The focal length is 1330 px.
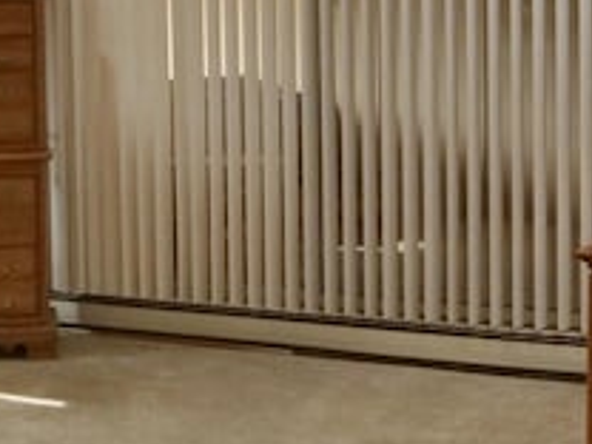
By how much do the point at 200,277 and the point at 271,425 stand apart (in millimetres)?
1276

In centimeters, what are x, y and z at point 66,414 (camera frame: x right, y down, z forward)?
(-73, 61, 426)

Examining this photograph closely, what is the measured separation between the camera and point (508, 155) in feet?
15.5

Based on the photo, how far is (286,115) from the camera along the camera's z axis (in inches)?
199

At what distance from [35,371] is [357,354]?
1.18 meters

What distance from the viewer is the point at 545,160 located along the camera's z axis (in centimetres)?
468

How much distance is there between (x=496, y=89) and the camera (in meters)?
4.72

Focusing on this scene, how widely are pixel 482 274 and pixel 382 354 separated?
49cm

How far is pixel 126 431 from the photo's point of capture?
13.4 ft

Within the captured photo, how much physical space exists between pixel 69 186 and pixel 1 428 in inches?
64.2

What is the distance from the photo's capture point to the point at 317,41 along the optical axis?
498 cm

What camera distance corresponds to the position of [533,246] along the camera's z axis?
15.5 feet

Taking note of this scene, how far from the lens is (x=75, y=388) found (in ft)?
15.0

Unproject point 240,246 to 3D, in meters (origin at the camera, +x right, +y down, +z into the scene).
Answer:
(-0.22, 0.09, 5.24)

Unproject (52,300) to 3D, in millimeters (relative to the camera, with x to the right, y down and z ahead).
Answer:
(-1027, 329, 5601)

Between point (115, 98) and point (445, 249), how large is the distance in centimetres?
151

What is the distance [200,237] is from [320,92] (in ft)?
2.55

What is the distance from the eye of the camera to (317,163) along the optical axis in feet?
16.5
